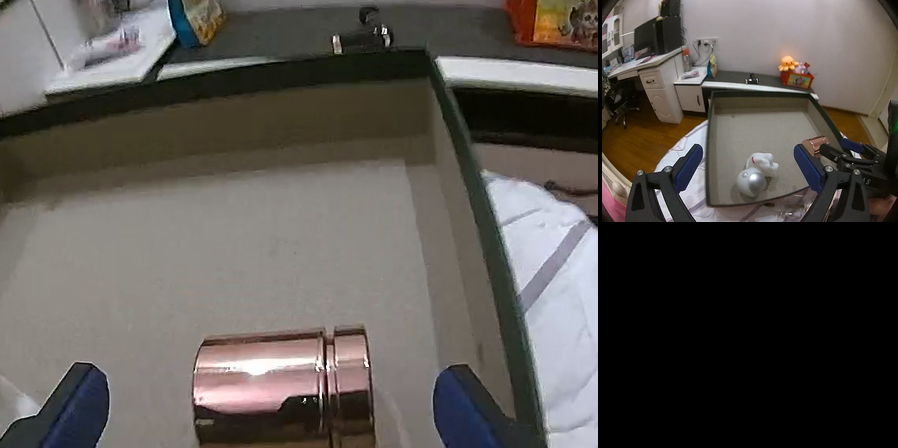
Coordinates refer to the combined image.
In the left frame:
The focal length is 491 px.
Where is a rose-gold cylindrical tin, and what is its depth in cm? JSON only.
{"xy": [286, 402], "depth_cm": 12.6}
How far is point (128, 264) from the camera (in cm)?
23.6
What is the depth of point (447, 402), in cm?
10.2
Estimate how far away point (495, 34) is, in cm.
90.6
